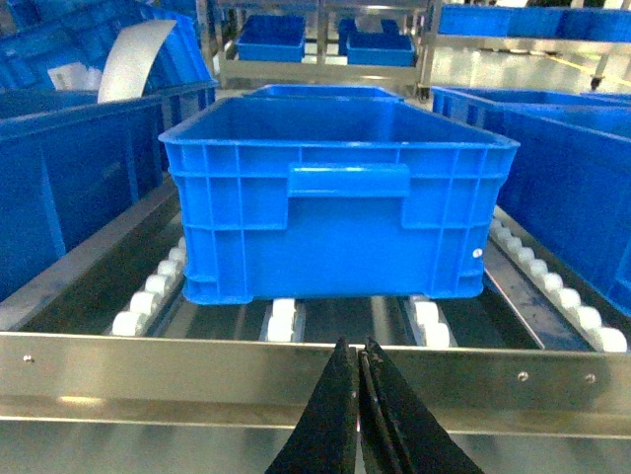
Query: what depth is the surface at (420, 229) at
(in inches)
Result: Around 14.7 inches.
Query: is the camera less than 20 inches away from the surface at (274, 159)
Return a boolean.
Result: True
Query: From this vantage point, how far off is the surface at (167, 81) in inches?
Result: Around 30.7 inches.
Query: Is the surface at (460, 184) more in the foreground than the surface at (17, 93)? Return a boolean.
Result: True
